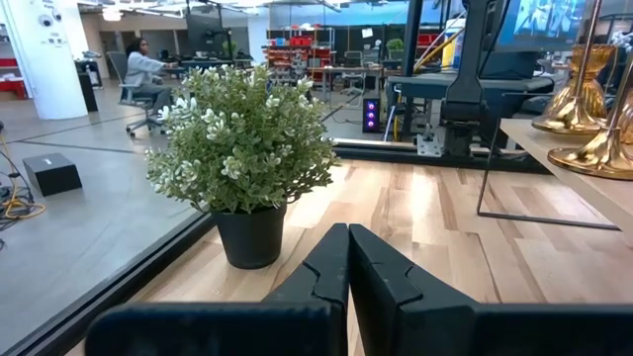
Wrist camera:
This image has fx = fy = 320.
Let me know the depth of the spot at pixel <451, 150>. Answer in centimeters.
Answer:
About 69.2cm from the camera.
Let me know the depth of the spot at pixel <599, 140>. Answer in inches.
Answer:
It's 11.9in away.
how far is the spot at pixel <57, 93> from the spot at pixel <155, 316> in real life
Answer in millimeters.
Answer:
That's roughly 4970mm.
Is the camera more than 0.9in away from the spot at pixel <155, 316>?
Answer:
yep
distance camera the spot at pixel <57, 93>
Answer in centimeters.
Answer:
377.4cm.
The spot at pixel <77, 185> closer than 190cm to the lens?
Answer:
nope
